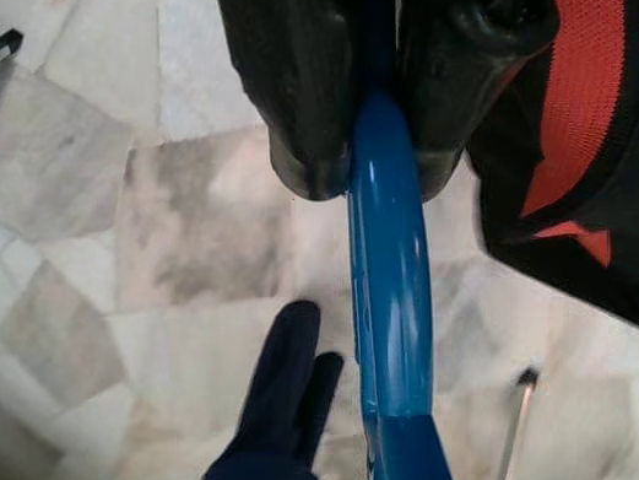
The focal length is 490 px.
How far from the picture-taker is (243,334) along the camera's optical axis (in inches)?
37.65

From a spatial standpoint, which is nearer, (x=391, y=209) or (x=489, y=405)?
(x=391, y=209)

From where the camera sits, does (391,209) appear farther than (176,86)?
No

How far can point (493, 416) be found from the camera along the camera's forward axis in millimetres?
928

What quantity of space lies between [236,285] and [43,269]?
15.67 inches

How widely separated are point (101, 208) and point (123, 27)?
0.322 metres

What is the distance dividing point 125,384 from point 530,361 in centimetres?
81.6

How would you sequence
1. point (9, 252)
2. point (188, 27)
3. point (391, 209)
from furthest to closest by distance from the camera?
point (9, 252) → point (188, 27) → point (391, 209)

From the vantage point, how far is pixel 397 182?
6.7 centimetres

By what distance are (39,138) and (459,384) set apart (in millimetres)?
893

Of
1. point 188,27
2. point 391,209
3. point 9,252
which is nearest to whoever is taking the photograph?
point 391,209

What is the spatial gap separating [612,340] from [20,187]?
111.4 cm

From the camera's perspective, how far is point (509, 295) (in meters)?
0.840

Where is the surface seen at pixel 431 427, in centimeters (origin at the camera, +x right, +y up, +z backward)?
(1.6, -2.7, -7.1)

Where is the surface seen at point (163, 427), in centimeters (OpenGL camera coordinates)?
(-33.7, -40.6, -107.6)

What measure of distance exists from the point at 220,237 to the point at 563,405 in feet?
2.315

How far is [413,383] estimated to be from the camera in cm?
6.9

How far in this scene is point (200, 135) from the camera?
0.832 meters

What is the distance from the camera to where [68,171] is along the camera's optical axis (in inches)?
35.39

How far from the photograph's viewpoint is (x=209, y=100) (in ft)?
2.652

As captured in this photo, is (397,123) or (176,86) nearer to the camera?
(397,123)

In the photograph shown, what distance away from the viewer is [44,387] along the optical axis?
1092 mm

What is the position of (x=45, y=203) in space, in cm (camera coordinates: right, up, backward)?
(-51.5, 7.0, -92.9)
